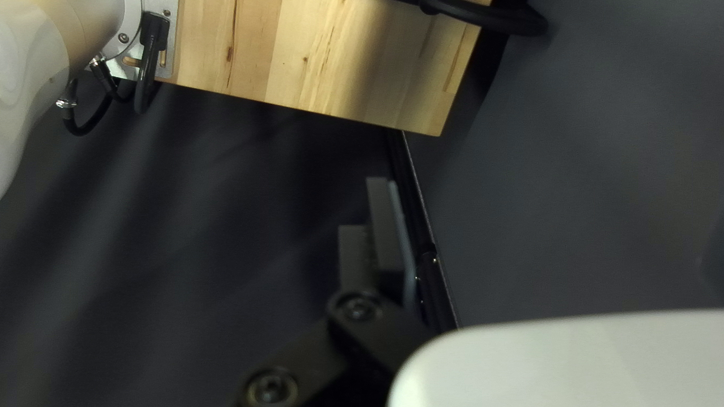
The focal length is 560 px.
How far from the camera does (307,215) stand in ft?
2.911

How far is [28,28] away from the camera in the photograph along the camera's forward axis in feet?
1.101

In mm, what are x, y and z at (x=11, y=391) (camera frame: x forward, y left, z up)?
(588, 385, -208)

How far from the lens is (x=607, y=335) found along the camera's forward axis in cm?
7.8

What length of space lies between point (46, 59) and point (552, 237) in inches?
19.30

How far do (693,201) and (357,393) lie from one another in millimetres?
401

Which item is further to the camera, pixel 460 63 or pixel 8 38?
pixel 460 63

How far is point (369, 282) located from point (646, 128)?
43.1 cm

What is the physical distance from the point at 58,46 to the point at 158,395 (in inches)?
16.48

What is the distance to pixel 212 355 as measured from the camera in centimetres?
67.7

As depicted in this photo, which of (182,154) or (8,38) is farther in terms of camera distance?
(182,154)

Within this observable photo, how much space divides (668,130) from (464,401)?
446 mm

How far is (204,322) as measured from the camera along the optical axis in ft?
2.316

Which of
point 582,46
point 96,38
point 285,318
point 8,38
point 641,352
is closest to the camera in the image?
point 641,352

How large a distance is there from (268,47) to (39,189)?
1.612 ft

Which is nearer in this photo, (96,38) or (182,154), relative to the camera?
(96,38)

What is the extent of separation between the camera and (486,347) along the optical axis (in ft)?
0.249

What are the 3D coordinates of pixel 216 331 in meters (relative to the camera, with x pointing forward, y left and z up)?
(0.700, 0.186, -0.163)

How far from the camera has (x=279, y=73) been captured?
1.826 ft

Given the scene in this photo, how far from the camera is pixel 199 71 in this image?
1.798 ft

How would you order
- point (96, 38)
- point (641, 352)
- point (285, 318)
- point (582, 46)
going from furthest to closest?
point (285, 318) → point (582, 46) → point (96, 38) → point (641, 352)

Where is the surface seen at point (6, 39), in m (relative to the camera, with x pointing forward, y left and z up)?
(0.320, 0.212, 0.098)

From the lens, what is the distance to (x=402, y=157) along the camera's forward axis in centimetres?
106.2
